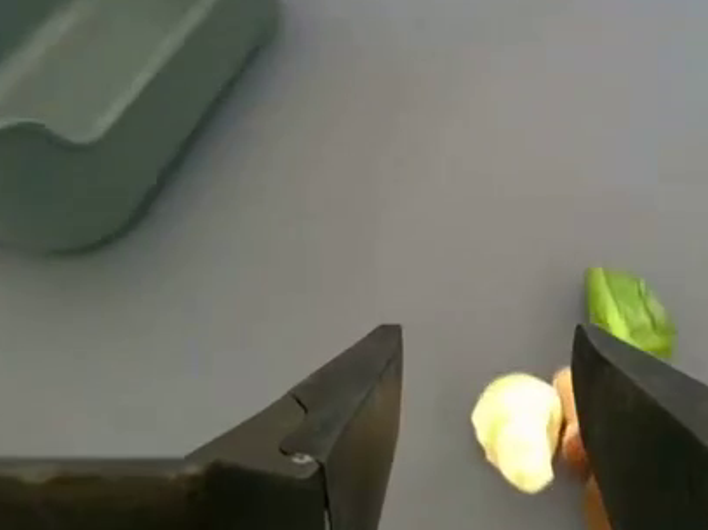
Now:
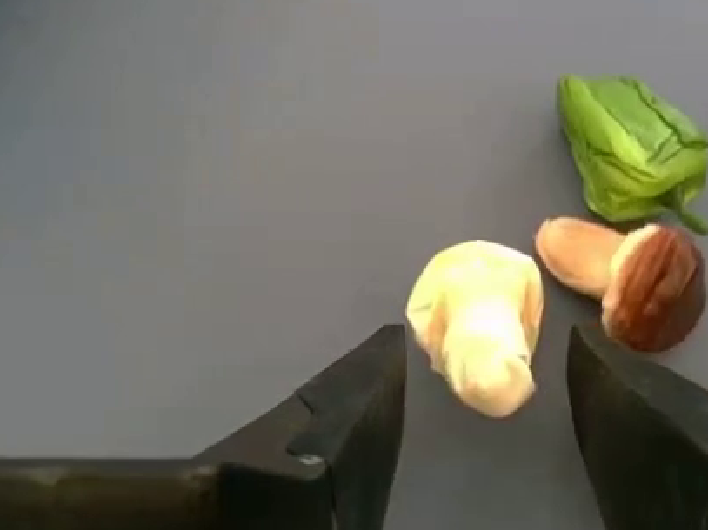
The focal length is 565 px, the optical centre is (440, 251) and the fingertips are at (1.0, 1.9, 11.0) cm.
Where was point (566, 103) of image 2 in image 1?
[584, 285]
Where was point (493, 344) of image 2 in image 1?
[528, 448]
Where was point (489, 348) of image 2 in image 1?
[525, 450]
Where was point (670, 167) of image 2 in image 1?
[646, 341]
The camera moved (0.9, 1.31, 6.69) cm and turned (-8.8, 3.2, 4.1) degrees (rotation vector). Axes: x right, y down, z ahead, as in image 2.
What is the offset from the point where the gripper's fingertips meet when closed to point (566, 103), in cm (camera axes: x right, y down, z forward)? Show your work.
Same point in image 1: (584, 285)
Lens distortion: small
With the camera's turn undone = (584, 285) rotated by (8.8, -3.2, -4.1) degrees = (550, 189)
Parallax in y = 189 - 103 = 86 px
Pixels from centre = 189 - 251 = -62 px
Depth = (focal length · move down - pixels from centre · move ahead) / parallax = (565 · 1.31 - (-62) · 6.69) / 86 = (740.15 - (-414.78)) / 86 = 1154.93 / 86 = 13.4 cm
Right of the camera = (x - centre x) · depth / focal length = (566 - 440) · 13.4 / 565 = 3.0 cm
Down from the camera = (y - centre y) · depth / focal length = (103 - 251) · 13.4 / 565 = -3.5 cm
Offset = (right, down, depth) - fingertips = (3.0, -3.5, 13.4) - (1.0, 1.9, 11.0) = (2.0, -5.4, 2.4) cm
Between the fingers? no
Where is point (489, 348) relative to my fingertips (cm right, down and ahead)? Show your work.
Same point in image 1: (525, 450)
Lens distortion: small, but there's too little parallax to triangulate reliably
Estimated depth ≈ 9.9 cm
Right of the camera = (x - centre x) · depth / focal length = (489 - 440) · 9.9 / 565 = 0.9 cm
Down from the camera = (y - centre y) · depth / focal length = (348 - 251) · 9.9 / 565 = 1.7 cm
Offset = (right, down, depth) - fingertips = (0.9, 1.7, 9.9) - (1.0, 1.9, 11.0) = (-0.1, -0.2, -1.1) cm
Between the fingers? yes
